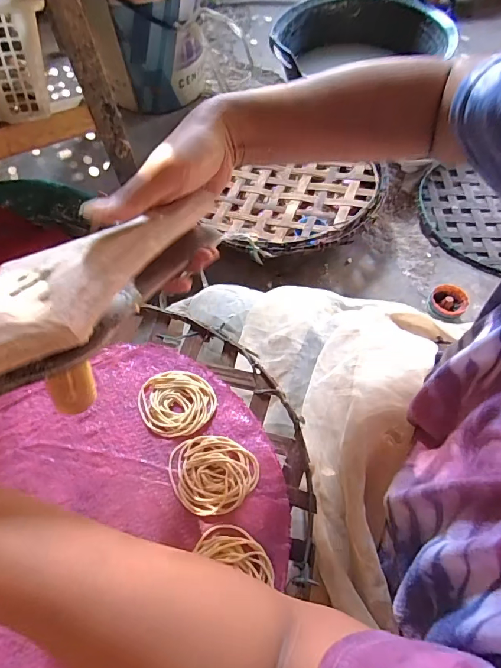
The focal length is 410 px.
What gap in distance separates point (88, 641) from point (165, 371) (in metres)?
0.251

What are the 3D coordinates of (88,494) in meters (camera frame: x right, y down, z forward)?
(-0.148, 0.146, 0.374)

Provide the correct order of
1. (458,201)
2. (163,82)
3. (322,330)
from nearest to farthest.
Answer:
(322,330), (458,201), (163,82)

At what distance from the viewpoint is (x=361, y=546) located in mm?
368

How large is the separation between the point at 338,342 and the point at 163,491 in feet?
0.890

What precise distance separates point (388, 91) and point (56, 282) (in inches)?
11.96

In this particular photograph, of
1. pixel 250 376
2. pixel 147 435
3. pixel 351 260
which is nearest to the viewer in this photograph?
pixel 147 435

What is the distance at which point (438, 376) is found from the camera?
34.0 centimetres

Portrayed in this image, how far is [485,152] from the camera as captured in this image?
322mm

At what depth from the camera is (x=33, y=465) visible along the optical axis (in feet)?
1.266

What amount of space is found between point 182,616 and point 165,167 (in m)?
0.268

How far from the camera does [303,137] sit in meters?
0.342

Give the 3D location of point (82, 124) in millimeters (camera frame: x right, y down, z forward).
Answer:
(-298, -371, 727)

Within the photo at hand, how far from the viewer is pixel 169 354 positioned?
44.4 cm

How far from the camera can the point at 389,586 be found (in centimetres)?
35.9

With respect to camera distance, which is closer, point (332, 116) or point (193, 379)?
point (332, 116)

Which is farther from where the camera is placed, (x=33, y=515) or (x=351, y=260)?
(x=351, y=260)

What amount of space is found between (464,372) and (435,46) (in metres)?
1.068

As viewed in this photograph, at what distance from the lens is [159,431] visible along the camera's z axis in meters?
0.399

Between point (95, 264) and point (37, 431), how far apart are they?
226 millimetres

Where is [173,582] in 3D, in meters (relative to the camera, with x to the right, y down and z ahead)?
(-0.044, 0.141, 0.234)

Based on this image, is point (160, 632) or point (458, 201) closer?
point (160, 632)

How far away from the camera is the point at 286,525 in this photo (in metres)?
0.360
